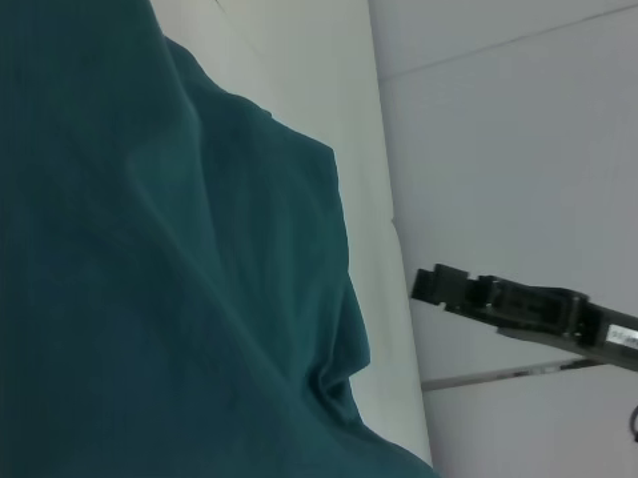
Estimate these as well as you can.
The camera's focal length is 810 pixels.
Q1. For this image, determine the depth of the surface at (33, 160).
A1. 28.0 cm

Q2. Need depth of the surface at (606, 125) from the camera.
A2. 87.6 cm

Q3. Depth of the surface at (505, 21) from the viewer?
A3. 95.7 cm

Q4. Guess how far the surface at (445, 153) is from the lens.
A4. 93.9 cm

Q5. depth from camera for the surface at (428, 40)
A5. 99.1 cm

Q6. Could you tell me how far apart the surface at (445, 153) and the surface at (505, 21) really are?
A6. 16.7 cm

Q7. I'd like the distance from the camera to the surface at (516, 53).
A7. 94.0 cm

